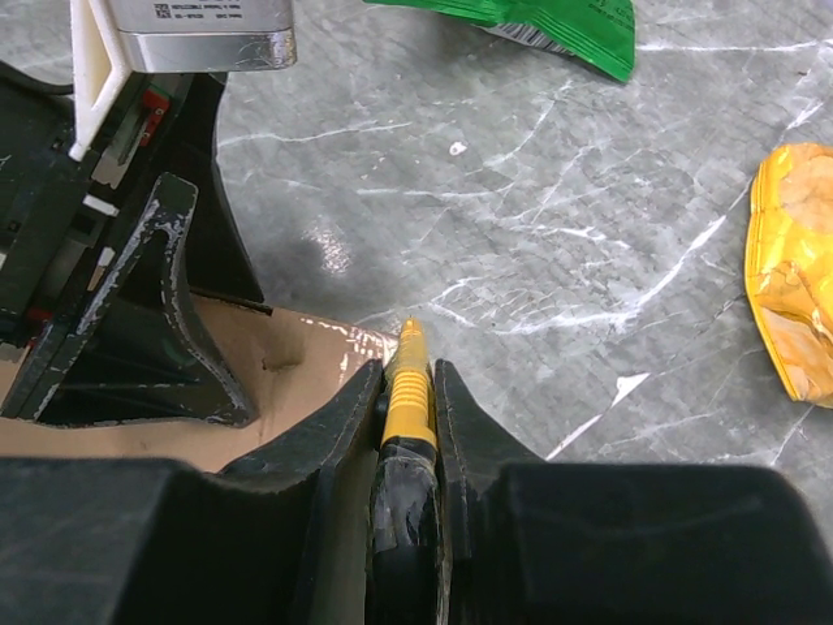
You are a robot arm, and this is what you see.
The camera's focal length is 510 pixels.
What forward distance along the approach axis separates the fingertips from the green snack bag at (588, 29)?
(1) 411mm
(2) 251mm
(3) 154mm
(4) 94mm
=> (2) 251mm
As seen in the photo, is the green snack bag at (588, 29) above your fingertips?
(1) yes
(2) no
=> (1) yes
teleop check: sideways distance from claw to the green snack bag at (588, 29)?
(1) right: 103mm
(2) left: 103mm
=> (1) right: 103mm
